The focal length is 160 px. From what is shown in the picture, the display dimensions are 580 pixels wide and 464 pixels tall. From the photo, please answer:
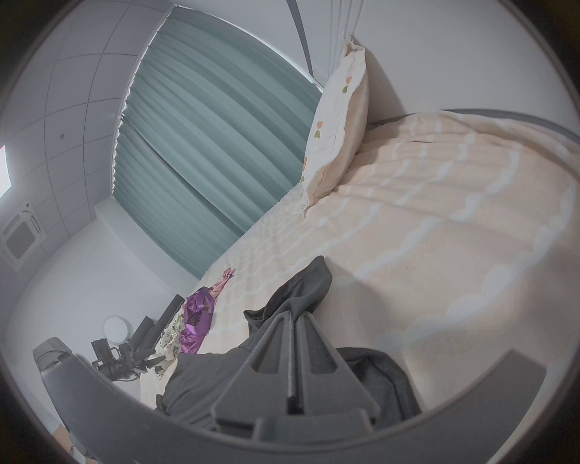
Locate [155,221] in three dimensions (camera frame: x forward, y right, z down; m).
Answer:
(1.904, -2.006, -0.162)

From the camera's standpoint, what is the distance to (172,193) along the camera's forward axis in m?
1.593

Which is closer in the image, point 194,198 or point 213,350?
point 213,350

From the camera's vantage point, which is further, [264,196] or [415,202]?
[264,196]

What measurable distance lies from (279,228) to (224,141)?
1265 millimetres

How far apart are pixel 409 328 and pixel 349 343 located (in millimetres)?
48

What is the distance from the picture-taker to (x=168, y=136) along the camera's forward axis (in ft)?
4.102

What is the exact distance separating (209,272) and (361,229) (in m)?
1.525

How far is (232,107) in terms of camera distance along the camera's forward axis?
1.087m

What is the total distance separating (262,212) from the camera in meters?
1.614

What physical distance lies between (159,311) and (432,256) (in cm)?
329.0

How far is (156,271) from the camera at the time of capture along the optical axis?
83.95 inches

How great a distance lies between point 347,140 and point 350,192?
121 mm

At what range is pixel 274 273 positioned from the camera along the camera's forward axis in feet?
0.982

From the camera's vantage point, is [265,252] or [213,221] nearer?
[265,252]

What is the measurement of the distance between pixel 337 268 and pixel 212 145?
1.635 meters

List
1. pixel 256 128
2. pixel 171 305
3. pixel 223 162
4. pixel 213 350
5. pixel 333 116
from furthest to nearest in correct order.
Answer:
pixel 171 305, pixel 223 162, pixel 256 128, pixel 333 116, pixel 213 350

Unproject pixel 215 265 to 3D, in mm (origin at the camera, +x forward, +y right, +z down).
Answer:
(1416, -718, 330)

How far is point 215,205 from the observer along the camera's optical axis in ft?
5.473

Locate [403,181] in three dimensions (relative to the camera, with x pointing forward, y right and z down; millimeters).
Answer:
(193, 169, -75)

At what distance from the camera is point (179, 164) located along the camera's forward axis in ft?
4.667

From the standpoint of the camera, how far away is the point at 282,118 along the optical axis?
3.680 ft

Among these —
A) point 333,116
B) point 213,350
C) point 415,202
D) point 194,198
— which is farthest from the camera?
point 194,198
